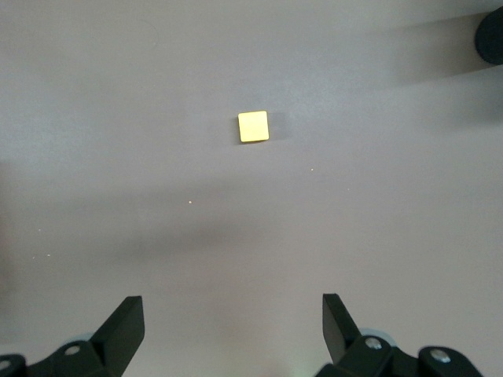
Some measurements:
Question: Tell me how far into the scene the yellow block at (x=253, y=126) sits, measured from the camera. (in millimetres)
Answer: That's 536 mm.

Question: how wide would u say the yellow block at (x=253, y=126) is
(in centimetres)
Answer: About 5.5 cm, judging by the image.

